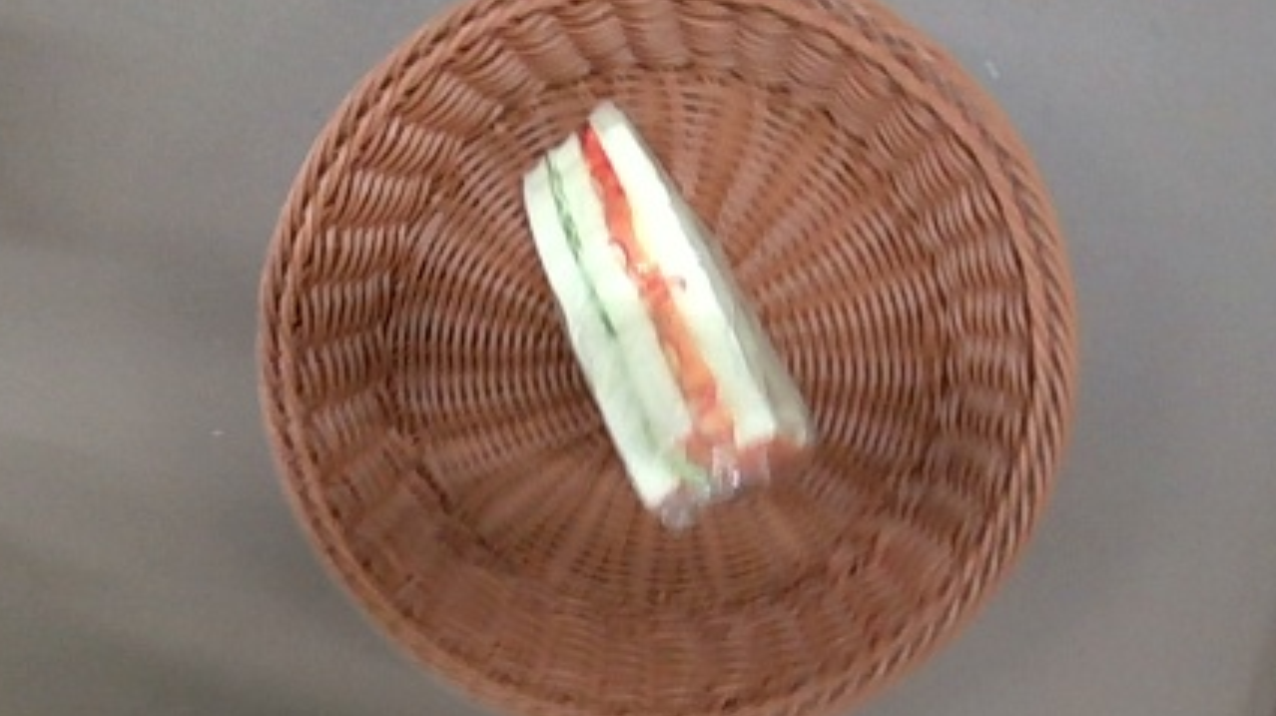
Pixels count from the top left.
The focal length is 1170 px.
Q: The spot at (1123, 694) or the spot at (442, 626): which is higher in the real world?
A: the spot at (442, 626)
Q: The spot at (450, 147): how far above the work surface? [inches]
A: approximately 0.7in
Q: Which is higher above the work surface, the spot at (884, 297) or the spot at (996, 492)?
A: the spot at (996, 492)
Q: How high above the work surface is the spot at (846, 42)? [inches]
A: approximately 2.3in
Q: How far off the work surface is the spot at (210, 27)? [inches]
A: approximately 0.0in
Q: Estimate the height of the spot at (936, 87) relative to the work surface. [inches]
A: approximately 2.3in
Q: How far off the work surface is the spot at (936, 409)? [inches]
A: approximately 0.6in
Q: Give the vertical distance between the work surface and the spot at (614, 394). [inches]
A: approximately 4.4in
